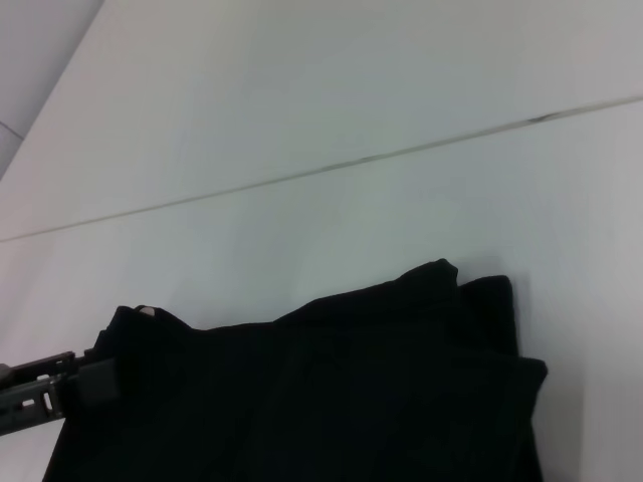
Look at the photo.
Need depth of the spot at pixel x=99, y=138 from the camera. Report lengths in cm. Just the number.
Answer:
68.0
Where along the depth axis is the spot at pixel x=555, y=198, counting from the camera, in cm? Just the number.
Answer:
30.3
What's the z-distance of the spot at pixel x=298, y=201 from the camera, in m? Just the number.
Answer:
0.418
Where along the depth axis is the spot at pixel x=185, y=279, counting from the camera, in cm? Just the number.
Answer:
44.4
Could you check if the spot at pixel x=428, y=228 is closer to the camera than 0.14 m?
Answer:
nope
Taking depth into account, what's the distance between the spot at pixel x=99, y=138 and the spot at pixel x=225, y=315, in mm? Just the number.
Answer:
376
